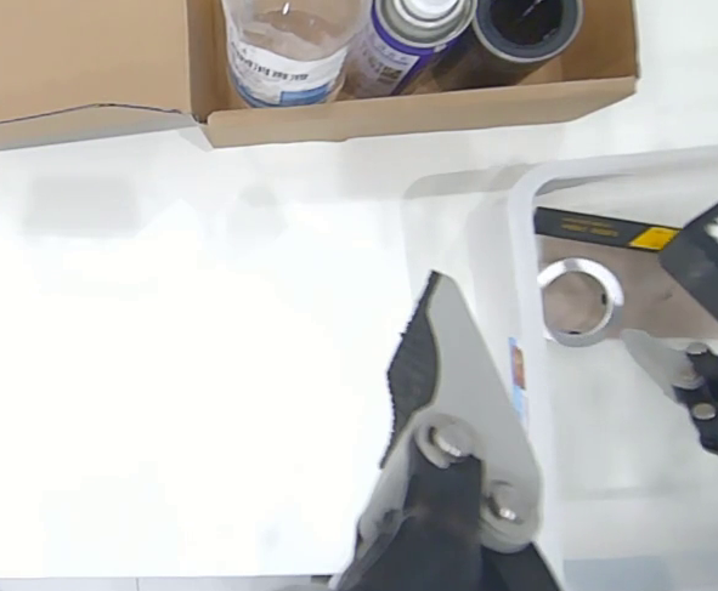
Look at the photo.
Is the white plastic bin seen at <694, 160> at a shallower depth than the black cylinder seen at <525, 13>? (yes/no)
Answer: No
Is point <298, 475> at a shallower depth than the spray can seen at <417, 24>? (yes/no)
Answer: No
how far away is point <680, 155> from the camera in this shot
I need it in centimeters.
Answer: Point <680, 155> sits about 38.4 cm away.
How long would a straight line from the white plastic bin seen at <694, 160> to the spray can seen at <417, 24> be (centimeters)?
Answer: Roughly 20.2 cm in a straight line.
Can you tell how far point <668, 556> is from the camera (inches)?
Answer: Estimated at 16.2 in.
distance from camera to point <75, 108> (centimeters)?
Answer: About 27.4 cm from the camera.
